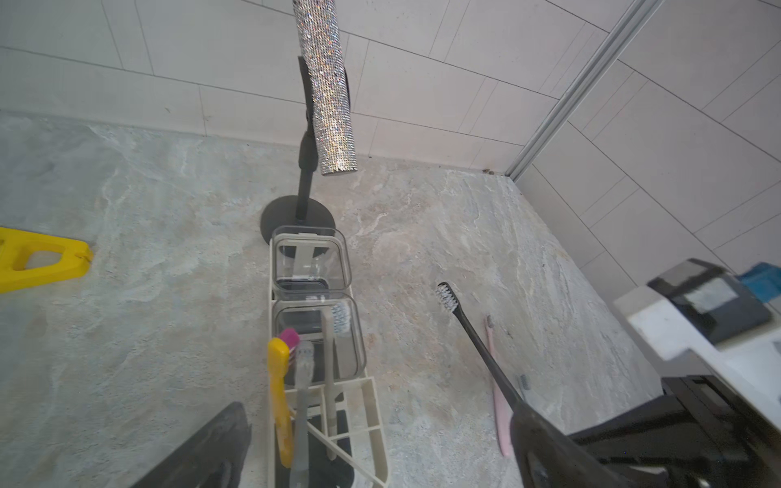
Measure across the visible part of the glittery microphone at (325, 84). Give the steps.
Actual size ≈ 3.2 cm
Opposite edges: (312, 87), (346, 82)
Apparent size = √((346 - 312)² + (87 - 82)²) = 34 px
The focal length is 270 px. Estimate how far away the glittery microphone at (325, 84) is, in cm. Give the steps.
Distance from the camera = focal length × actual size / apparent size = 270 × 3.2 / 34 = 25.4 cm
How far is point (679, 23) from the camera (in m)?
0.496
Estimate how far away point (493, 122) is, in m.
0.659
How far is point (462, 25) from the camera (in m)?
0.481
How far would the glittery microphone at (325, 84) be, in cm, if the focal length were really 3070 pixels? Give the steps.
Distance from the camera = focal length × actual size / apparent size = 3070 × 3.2 / 34 = 288.9 cm
